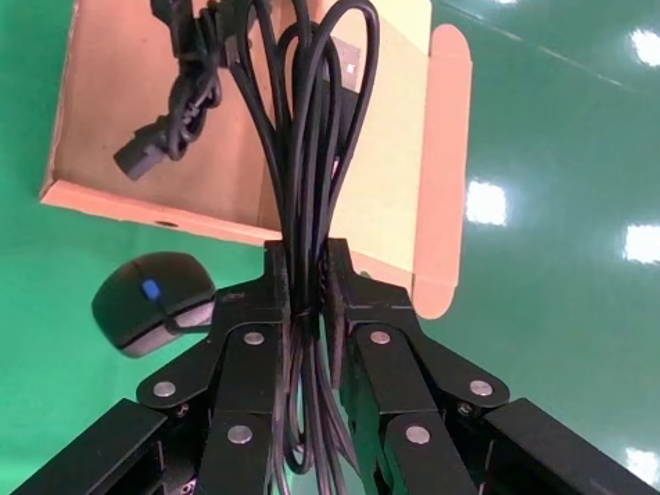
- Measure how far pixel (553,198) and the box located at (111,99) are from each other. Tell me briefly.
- I'd say 52.1 cm.
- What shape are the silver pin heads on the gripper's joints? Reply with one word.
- Round
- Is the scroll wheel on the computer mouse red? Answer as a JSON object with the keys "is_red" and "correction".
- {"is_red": false, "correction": "The scroll wheel on the mouse is blue, not red."}
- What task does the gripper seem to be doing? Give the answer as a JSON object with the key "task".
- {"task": "holding a bundled black cable near an open cardboard box, perhaps to pack it or take it out"}
